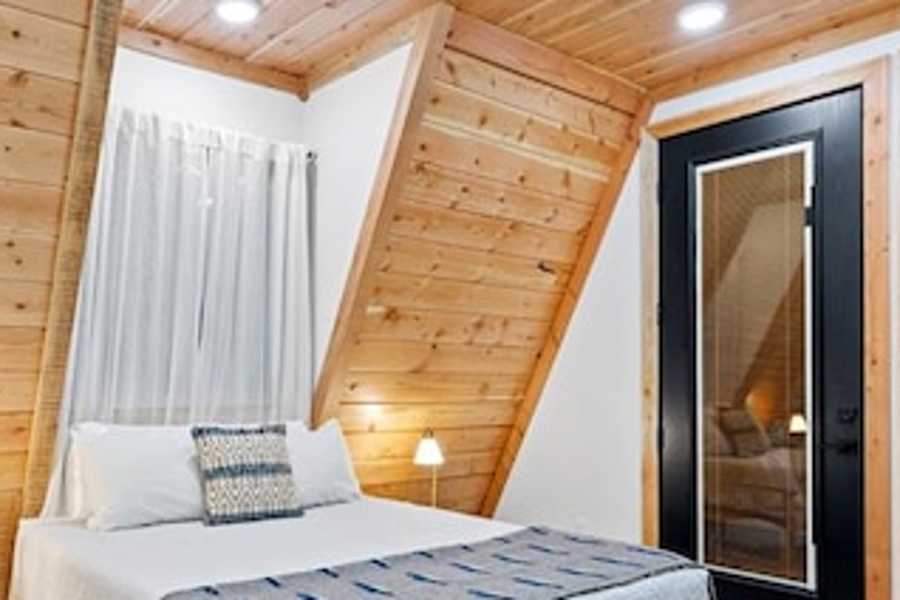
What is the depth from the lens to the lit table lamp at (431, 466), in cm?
412.1
